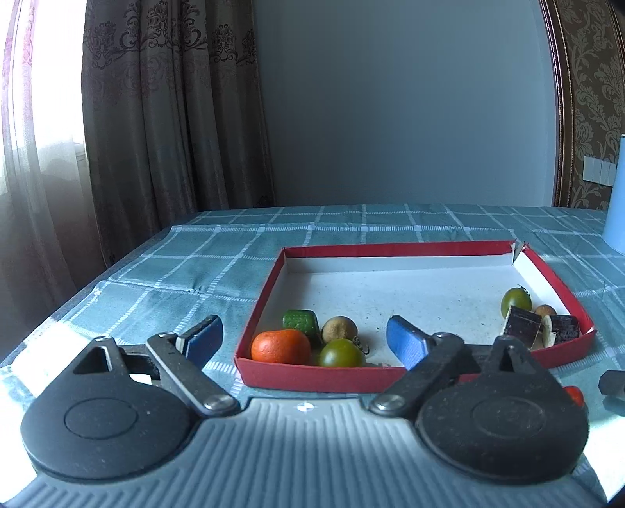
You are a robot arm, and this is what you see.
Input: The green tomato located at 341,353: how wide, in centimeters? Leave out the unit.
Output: 3.1
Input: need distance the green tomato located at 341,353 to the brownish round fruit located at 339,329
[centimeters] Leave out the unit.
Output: 3.2
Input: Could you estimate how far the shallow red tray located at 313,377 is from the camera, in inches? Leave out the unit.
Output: 7.5
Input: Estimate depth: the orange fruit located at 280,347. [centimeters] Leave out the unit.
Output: 20.0
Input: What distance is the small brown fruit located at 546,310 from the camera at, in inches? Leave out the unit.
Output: 8.1
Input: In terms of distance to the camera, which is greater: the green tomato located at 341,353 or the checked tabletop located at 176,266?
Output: checked tabletop
